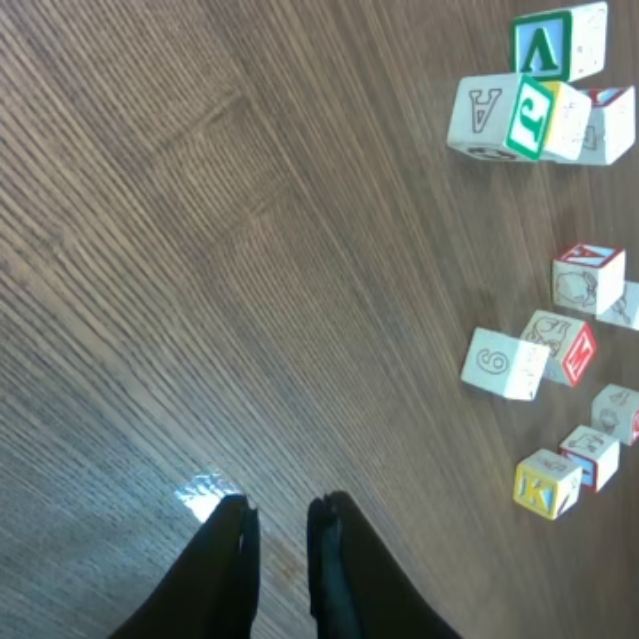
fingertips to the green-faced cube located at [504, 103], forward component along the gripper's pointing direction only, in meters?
0.182 m.
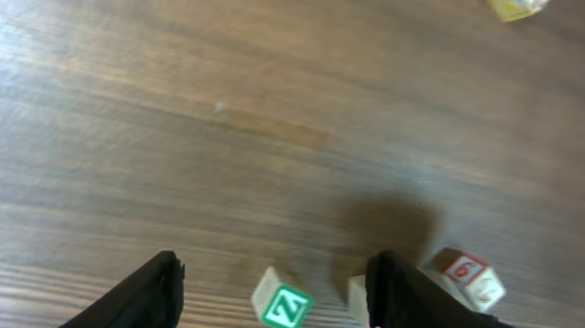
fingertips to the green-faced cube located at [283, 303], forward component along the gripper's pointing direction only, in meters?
0.061 m.
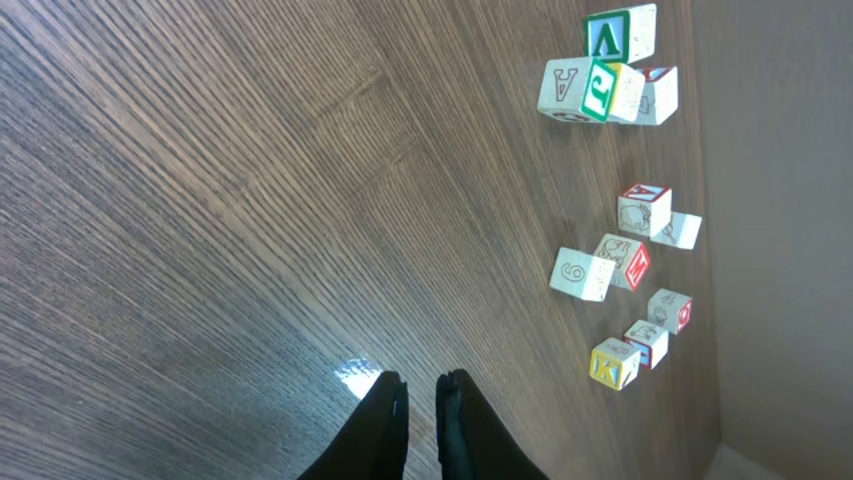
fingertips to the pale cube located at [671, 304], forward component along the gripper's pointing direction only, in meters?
0.282 m.
